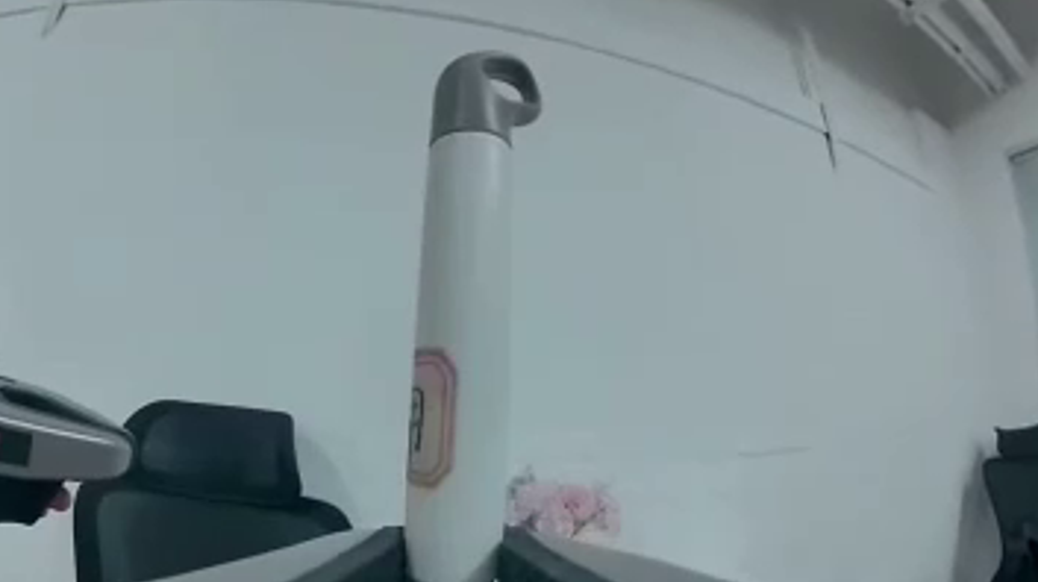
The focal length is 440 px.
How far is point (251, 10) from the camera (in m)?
0.92
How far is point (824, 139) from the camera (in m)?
1.26
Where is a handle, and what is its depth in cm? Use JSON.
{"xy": [463, 345], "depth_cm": 9.7}
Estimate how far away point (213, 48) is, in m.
0.89
